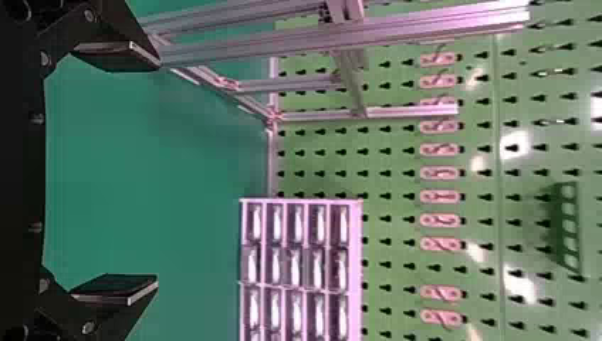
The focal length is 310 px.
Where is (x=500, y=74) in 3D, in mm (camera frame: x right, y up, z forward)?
(408, 204, 626)

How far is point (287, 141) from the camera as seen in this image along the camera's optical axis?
2.449 feet

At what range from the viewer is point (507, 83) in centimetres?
62.1

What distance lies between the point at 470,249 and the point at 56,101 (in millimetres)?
694

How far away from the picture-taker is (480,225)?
614mm

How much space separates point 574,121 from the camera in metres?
0.59

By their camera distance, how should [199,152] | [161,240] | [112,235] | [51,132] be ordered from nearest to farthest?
1. [51,132]
2. [112,235]
3. [161,240]
4. [199,152]

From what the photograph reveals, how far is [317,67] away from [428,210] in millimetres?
416

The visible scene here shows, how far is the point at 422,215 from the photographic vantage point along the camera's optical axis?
0.65 m

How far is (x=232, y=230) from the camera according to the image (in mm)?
576

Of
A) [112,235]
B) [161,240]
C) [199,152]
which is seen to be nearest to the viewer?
[112,235]

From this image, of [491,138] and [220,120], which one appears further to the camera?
[491,138]

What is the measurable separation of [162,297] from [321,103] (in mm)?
519

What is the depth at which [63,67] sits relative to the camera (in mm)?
284

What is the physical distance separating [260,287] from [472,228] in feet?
1.44

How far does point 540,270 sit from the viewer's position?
0.58 meters

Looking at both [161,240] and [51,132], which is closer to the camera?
[51,132]

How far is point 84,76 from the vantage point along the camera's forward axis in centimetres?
30.3

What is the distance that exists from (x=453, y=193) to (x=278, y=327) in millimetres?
436

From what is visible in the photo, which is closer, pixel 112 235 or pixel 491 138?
pixel 112 235

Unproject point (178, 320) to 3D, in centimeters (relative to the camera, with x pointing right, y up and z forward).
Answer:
(-17.6, -20.8, 43.1)

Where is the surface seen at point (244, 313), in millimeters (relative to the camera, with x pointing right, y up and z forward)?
(-111, -269, 586)

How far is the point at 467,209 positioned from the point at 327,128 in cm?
34.6
